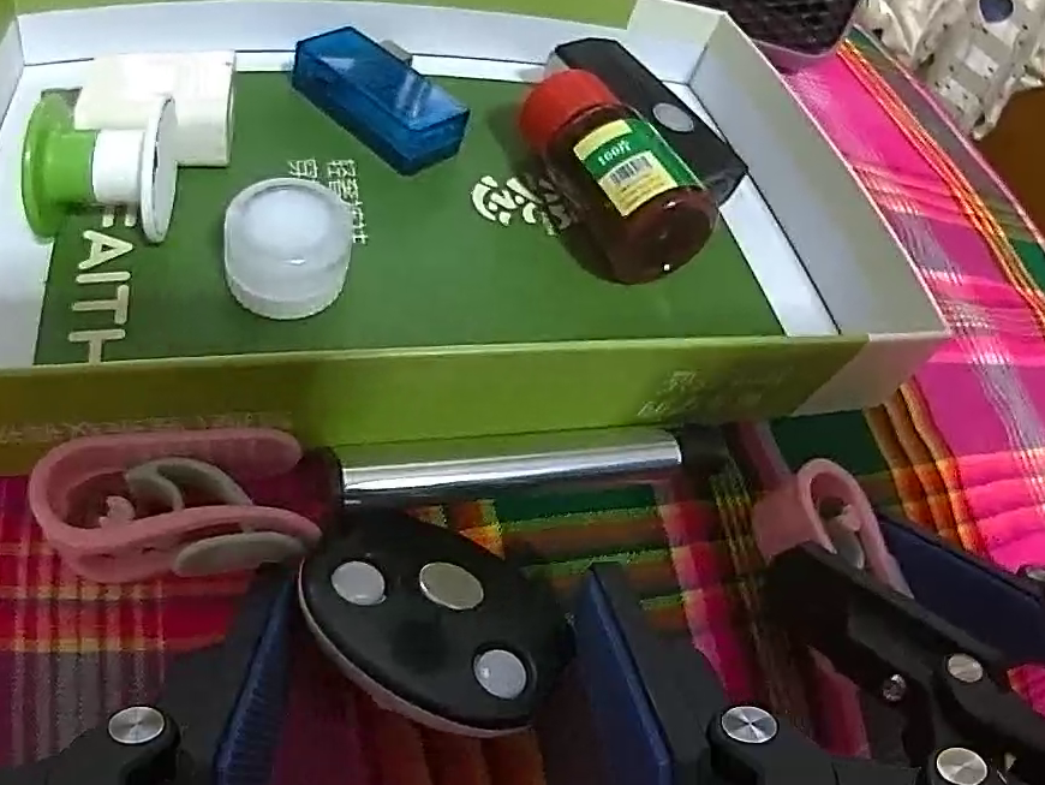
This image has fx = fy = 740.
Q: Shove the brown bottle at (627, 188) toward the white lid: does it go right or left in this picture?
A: left
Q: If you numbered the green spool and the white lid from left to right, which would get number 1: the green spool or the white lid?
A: the green spool
